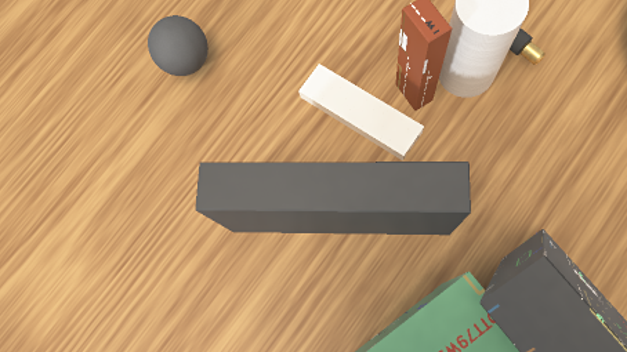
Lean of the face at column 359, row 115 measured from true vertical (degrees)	90
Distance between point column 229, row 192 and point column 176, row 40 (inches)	5
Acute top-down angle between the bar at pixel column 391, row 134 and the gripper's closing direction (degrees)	36
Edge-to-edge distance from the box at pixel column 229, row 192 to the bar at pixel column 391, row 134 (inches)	1
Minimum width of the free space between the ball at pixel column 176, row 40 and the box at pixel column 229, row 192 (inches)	4
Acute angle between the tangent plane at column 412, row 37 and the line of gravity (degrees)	0
